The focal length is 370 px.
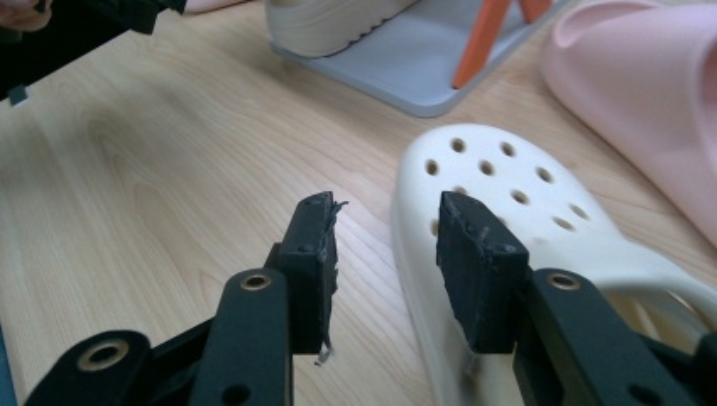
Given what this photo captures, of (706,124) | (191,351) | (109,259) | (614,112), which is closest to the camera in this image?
(191,351)

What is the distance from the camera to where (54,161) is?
370 mm

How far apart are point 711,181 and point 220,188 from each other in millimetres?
313

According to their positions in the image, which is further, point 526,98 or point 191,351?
point 526,98

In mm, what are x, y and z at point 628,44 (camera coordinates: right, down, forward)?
(162, -94, 218)

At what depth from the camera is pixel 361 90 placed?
33.4 centimetres

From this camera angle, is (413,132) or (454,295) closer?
(454,295)

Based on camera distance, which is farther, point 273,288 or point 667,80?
point 667,80

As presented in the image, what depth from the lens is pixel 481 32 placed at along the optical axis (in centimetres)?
27.1

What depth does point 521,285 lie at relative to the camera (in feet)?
0.244

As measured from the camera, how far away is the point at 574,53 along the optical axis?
0.250 metres

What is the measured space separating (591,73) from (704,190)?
0.097 metres

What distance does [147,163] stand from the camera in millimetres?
336

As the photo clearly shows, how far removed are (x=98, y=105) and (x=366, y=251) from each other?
0.378 m

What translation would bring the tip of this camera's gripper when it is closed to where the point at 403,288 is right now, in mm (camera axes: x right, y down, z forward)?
(18, 43, 101)

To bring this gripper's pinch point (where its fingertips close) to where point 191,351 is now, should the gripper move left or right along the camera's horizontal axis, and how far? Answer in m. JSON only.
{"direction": "left", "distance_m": 0.039}

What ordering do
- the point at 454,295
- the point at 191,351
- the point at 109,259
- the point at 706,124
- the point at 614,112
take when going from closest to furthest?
the point at 191,351 → the point at 454,295 → the point at 706,124 → the point at 614,112 → the point at 109,259

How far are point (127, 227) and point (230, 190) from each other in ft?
0.289

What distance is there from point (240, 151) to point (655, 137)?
11.59 inches

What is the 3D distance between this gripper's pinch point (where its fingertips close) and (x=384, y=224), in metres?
0.134

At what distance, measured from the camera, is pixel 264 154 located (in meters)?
0.311

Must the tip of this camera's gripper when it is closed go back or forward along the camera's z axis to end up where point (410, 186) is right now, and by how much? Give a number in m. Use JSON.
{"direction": "forward", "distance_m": 0.087}

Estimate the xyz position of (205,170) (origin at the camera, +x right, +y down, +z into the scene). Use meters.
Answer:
(-0.130, -0.028, 0.315)

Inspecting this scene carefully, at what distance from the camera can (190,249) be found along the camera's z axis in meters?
0.267

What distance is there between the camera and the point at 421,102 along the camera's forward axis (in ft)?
0.956

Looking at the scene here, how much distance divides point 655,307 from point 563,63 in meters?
0.182

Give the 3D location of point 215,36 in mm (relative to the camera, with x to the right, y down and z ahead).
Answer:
(-178, -209, 459)
